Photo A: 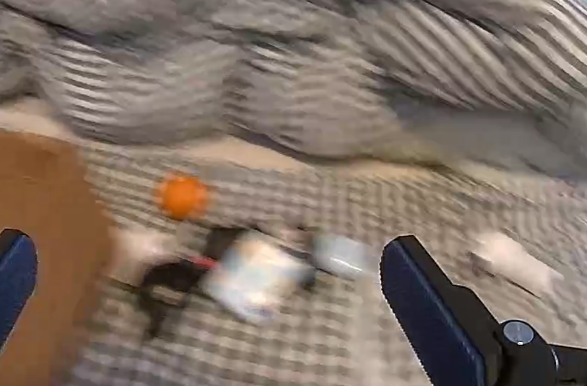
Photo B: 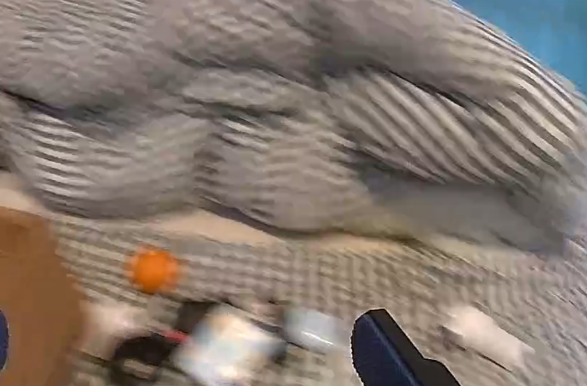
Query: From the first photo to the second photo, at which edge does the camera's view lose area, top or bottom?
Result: Bottom
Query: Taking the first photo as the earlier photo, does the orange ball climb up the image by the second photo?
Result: No
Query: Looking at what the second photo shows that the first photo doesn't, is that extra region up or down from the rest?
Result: Up
